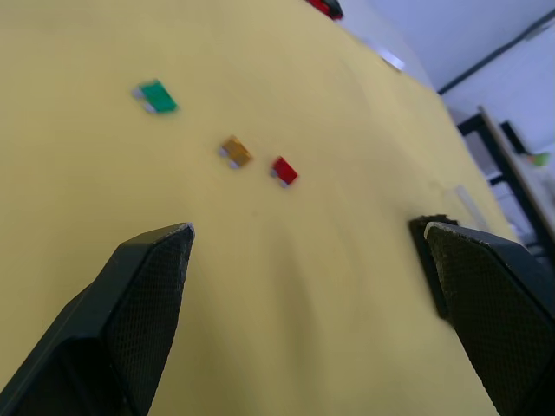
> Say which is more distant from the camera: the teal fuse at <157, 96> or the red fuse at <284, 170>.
the red fuse
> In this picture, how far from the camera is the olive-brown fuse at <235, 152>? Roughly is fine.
206 mm
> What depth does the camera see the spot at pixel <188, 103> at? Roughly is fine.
206 mm
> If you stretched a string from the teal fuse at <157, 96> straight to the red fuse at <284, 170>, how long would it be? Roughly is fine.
89 mm
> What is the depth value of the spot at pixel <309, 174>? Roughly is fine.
253 mm
